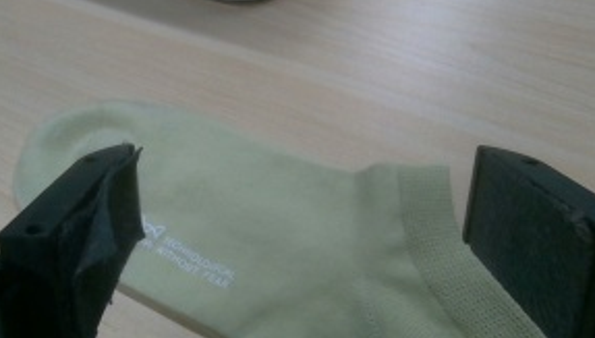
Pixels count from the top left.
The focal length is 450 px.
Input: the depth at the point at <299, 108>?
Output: 216 millimeters
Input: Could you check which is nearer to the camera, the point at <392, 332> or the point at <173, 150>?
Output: the point at <392, 332>
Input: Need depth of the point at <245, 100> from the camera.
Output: 220 millimeters
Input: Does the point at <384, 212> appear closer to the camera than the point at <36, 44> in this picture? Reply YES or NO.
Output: YES
